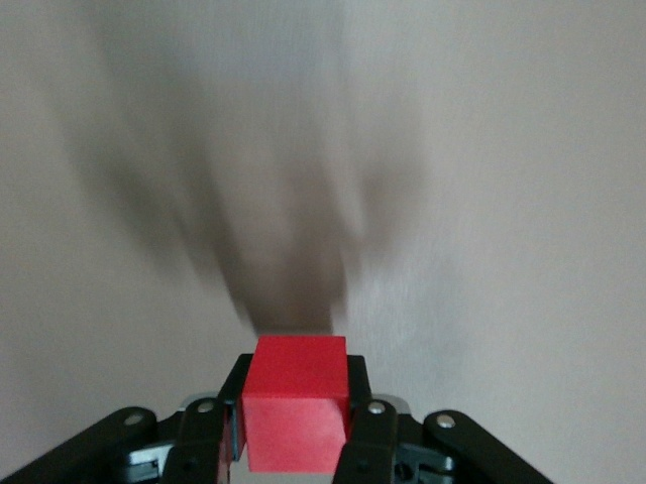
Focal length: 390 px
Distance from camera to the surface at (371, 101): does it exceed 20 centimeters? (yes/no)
No.
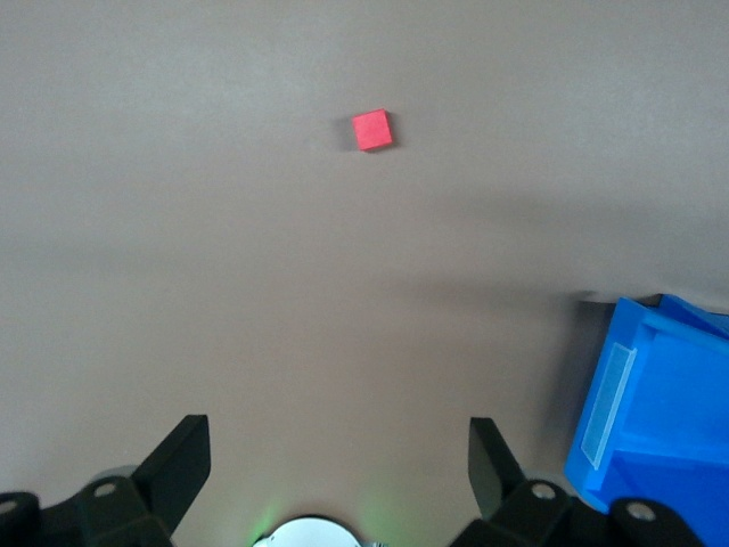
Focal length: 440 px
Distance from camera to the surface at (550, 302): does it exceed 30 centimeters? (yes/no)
Yes.
